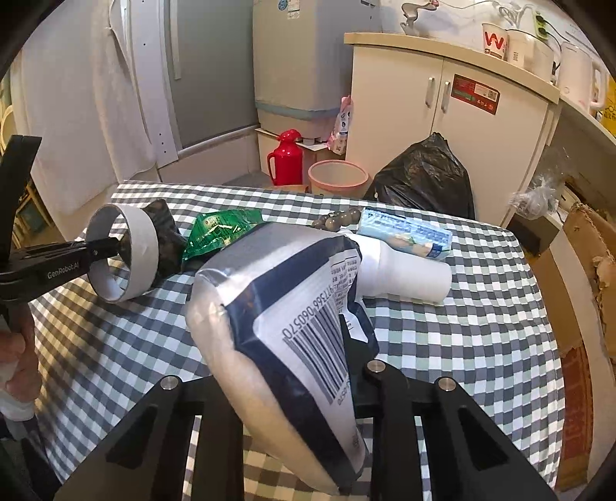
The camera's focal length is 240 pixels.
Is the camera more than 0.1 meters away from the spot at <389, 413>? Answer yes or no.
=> No
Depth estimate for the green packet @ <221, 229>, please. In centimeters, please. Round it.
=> 18 centimeters
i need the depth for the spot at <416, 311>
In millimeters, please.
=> 162 millimeters
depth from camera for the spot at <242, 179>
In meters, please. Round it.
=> 1.30 meters
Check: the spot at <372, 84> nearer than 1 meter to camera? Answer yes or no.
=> Yes
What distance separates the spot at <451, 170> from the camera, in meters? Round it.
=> 0.53 meters
